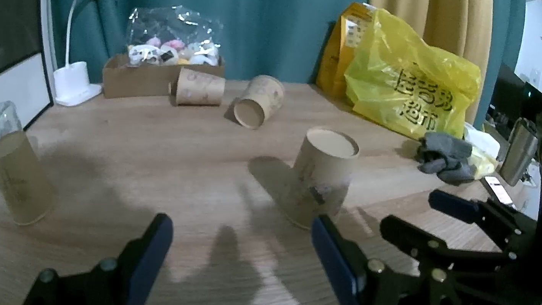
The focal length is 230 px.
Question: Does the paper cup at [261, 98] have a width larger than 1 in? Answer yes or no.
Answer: yes

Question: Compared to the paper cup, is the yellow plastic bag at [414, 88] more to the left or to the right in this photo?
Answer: right

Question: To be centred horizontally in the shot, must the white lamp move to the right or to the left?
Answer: right

